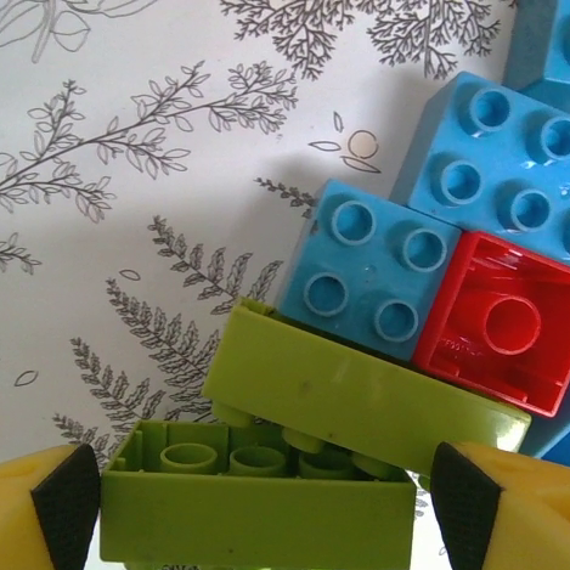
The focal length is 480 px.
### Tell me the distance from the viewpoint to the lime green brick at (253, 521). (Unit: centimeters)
9.3 cm

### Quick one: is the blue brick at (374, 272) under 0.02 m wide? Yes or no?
no

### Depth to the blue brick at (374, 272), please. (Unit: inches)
4.0 in

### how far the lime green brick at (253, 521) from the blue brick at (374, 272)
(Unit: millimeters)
56 mm

